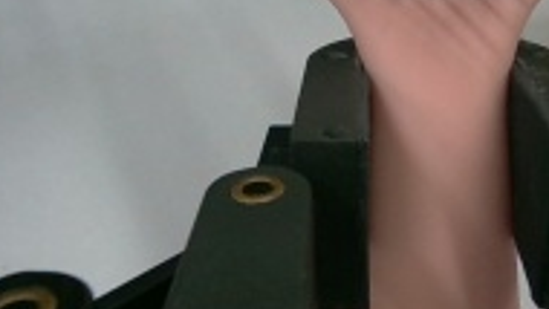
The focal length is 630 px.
the depth at point (70, 1) in mm? 310 millimetres
How far back from the lens is point (13, 10) in mm? 310 millimetres
How far is point (463, 96) from me, looking through this camera in mm? 86 millimetres
What distance is point (169, 177) from the camera at in mm? 229 millimetres
